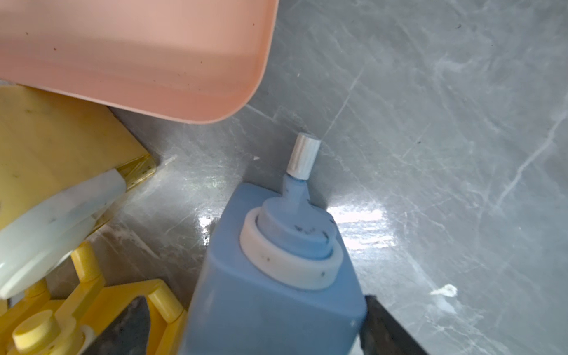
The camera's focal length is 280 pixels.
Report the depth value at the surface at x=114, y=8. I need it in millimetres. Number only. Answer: 132
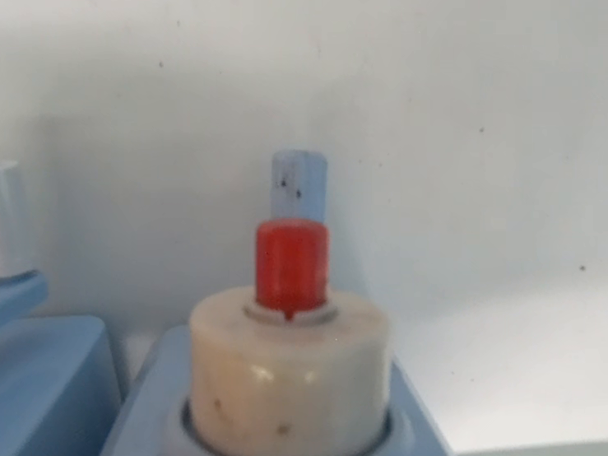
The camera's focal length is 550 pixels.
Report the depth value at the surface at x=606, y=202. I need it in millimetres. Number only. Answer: 139
